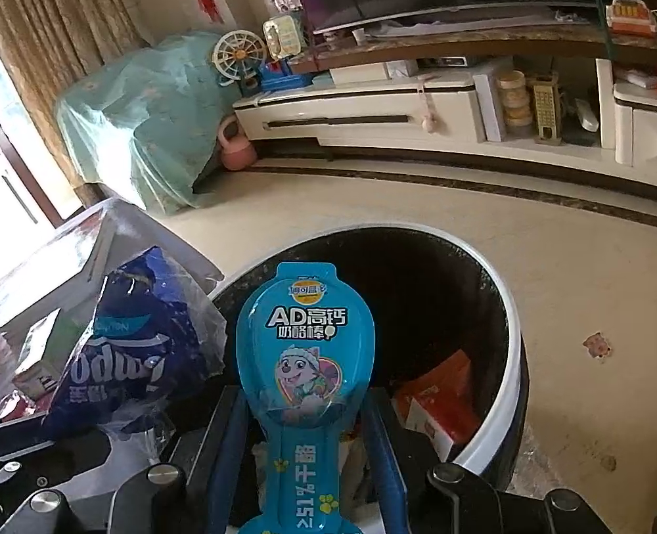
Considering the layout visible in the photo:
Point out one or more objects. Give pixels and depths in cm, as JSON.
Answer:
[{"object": "teal cheese-stick wrapper", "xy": [301, 400], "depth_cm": 11.2}, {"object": "bag", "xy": [135, 349], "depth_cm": 14.9}]

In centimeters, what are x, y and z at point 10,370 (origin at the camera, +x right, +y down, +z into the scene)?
(-34.9, 10.9, 33.5)

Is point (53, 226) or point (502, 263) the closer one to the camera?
point (502, 263)

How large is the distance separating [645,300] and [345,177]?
40.97 inches

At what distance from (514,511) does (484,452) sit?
0.06m

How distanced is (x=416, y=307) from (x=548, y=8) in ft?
3.76

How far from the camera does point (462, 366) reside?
0.25m

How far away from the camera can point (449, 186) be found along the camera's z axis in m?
1.16

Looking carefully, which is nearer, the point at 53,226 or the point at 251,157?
the point at 251,157

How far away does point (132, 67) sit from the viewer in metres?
1.71

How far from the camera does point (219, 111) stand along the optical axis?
5.515 ft

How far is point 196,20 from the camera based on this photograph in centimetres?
177.3

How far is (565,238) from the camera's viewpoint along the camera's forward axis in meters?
0.84

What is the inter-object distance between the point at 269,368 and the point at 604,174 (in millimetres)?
1128

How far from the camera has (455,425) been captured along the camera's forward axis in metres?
0.20

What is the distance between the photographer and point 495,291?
0.581 ft

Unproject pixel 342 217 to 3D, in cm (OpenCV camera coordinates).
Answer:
(4.4, -15.2, 123.9)

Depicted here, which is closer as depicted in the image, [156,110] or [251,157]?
[156,110]
